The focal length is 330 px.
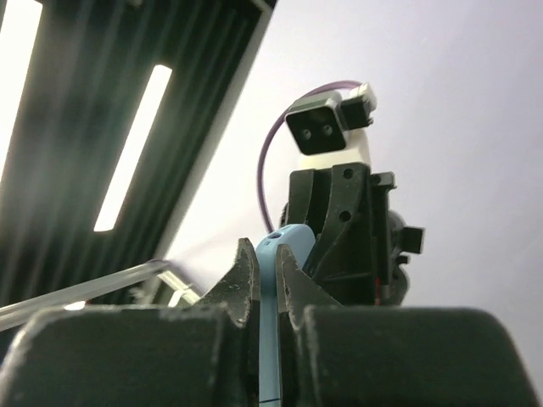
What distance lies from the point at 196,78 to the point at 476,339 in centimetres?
261.2

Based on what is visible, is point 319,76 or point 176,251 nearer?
point 319,76

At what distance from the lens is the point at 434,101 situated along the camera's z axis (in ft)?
2.12

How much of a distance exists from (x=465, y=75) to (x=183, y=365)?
2.438 ft

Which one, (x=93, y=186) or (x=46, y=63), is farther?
(x=93, y=186)

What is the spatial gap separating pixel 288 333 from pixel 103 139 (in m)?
2.24

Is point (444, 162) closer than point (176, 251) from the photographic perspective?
Yes

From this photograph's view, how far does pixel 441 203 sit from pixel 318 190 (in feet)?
1.74

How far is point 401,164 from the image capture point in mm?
684

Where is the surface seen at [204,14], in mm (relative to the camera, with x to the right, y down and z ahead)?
(-462, -1270, 2174)

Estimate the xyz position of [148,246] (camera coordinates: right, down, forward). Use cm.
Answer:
(-109.8, 34.2, 288.9)

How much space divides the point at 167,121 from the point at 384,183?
2.37m

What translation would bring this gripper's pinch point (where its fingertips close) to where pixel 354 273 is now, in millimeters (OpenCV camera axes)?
(53, 23, 65)

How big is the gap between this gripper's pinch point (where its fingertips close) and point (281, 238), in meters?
0.008

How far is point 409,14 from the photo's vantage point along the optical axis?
0.65 m

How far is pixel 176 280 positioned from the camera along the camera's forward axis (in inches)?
37.90

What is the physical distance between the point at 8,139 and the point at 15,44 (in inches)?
17.17

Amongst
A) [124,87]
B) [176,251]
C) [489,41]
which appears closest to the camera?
[489,41]

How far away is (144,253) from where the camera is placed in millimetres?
2901

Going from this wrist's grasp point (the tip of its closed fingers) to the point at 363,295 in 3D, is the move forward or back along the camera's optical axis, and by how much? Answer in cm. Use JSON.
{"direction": "forward", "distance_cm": 6.2}

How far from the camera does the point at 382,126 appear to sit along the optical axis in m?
0.69

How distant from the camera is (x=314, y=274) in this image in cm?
20.0

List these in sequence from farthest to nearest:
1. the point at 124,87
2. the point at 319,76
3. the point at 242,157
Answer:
the point at 124,87, the point at 242,157, the point at 319,76

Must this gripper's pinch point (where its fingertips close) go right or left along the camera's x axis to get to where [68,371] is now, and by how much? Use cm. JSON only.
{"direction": "left", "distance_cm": 1.7}

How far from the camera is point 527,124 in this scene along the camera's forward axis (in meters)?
0.59

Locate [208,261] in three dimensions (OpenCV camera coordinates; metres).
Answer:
(-0.184, 0.151, 0.921)

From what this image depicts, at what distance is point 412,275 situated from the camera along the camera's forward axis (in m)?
0.70
